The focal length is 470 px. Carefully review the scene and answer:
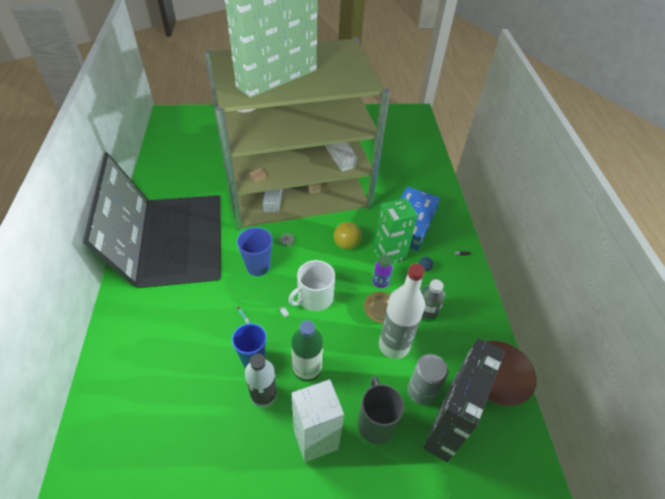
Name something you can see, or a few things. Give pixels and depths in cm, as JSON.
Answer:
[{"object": "can", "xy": [427, 378], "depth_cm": 95.5}, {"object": "bottle", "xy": [432, 300], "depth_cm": 111.6}, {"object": "box", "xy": [317, 420], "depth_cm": 81.5}]

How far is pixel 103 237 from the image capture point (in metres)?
1.121

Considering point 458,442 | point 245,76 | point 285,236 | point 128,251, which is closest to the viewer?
point 458,442

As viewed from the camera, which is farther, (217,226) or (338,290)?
(217,226)

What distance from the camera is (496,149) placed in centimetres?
169.1

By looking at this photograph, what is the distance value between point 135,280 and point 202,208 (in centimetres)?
29.7

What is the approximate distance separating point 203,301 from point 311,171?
464 mm

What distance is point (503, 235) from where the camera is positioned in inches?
65.09

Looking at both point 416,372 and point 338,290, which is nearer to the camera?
point 416,372

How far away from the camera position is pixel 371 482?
939 millimetres

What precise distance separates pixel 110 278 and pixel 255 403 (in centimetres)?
53.1

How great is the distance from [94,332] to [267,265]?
445 millimetres

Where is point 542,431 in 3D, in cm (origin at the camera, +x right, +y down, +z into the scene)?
(45.8, 39.7, 101.9)

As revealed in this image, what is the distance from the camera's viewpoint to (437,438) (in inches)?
35.91

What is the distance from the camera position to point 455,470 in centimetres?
96.1

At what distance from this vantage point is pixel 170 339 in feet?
3.682

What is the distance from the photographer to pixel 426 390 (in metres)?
0.983

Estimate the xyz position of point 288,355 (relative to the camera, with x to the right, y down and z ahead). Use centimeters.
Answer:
(-10.5, 25.0, 110.9)
